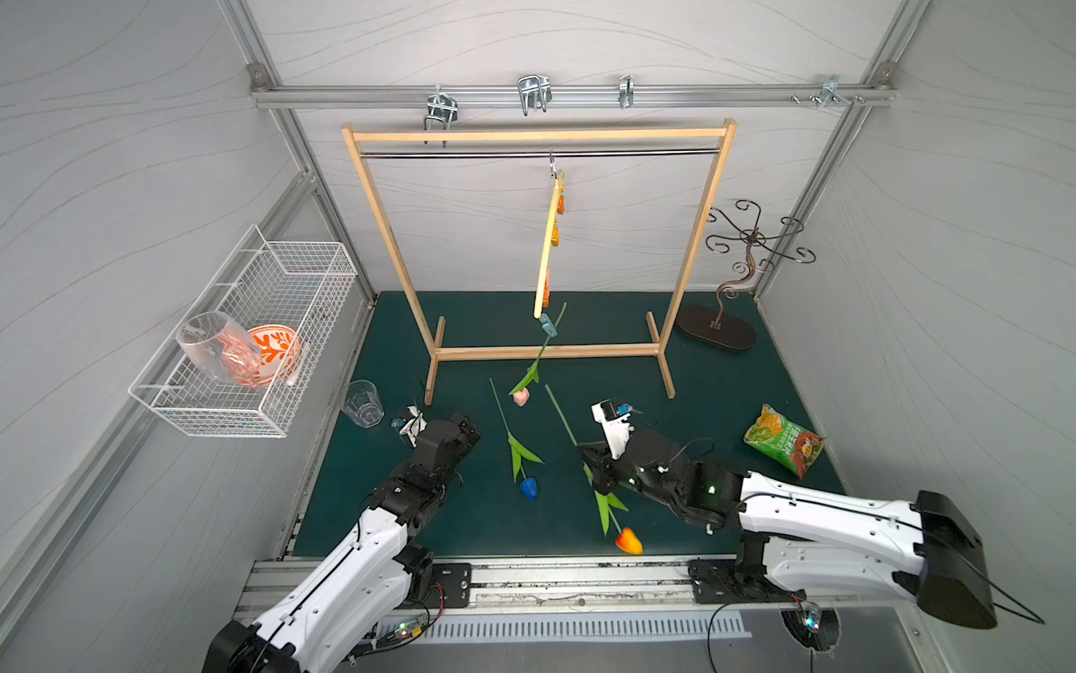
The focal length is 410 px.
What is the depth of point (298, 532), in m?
0.815
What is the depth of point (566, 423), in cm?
76.7
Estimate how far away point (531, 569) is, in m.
0.776
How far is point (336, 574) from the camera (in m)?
0.486
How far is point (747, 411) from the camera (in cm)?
96.5
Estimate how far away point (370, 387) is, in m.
0.939
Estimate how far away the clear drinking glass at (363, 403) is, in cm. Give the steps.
Actual size ≈ 11.2 cm
Edges: (363, 379), (363, 427)
Apparent size = 427 − 379 = 48 px
Depth = focal length × actual size ÷ apparent size = 410 × 11.2 ÷ 48 = 95.7 cm
